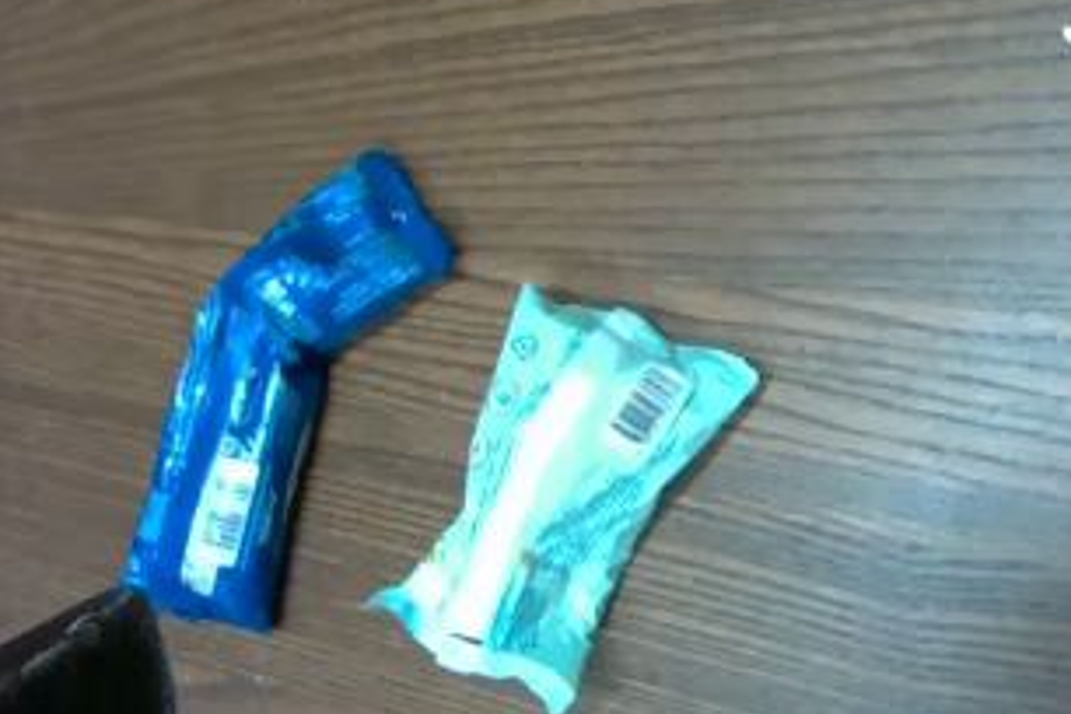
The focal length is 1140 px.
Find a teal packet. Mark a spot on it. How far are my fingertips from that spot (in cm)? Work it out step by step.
Where the fingertips would meet: at (707, 653), depth ≈ 9.5 cm
Teal packet: at (607, 404), depth ≈ 34.8 cm
Ahead = object depth - fingertip depth = 34.8 - 9.5 = 25.3 cm
Right of the fingertips ≈ -3.1 cm
Down from the fingertips ≈ 1.6 cm
Total distance = √(ahead² + right² + down²) = √(25.3² + (-3.1)² + 1.6²) = 25.5 cm
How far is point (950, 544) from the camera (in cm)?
34.0
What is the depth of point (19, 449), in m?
0.471
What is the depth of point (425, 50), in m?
0.437
